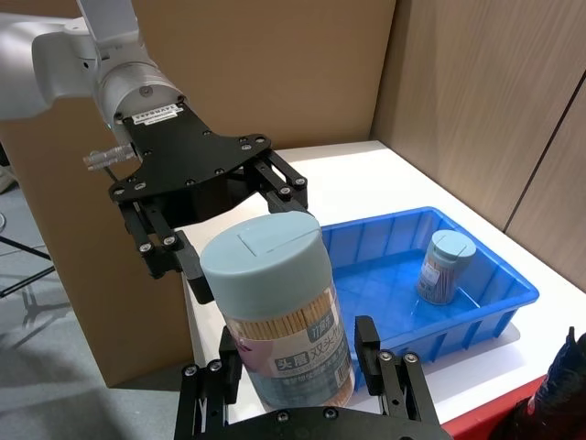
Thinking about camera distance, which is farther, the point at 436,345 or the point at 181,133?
the point at 436,345

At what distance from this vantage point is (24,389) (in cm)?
99.2

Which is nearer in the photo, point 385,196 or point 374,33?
point 385,196

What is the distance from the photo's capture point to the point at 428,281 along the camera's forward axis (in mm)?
430

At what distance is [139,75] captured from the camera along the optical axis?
0.240m

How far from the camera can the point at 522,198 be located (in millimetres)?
547

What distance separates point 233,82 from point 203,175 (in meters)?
0.543

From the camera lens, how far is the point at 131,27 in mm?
227

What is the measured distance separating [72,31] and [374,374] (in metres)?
0.321

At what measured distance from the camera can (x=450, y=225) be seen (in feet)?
1.523

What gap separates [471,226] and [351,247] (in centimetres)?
25.6

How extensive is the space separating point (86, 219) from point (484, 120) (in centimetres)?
72.2

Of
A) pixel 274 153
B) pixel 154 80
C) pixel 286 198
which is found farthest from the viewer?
pixel 154 80

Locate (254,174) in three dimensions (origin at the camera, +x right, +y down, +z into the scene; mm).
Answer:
(-21, -26, 201)

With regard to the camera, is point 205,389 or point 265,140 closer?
point 205,389

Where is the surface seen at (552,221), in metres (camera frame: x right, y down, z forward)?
(0.373, 0.001, 0.510)

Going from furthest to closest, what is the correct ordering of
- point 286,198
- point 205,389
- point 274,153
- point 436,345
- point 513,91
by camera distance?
point 513,91 → point 436,345 → point 274,153 → point 286,198 → point 205,389

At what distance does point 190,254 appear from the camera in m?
0.155

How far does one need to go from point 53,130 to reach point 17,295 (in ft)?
3.193

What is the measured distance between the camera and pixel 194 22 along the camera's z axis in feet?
1.926

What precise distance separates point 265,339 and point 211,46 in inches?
23.89

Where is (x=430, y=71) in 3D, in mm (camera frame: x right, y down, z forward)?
(259, -276, 666)

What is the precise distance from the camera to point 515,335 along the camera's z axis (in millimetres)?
414
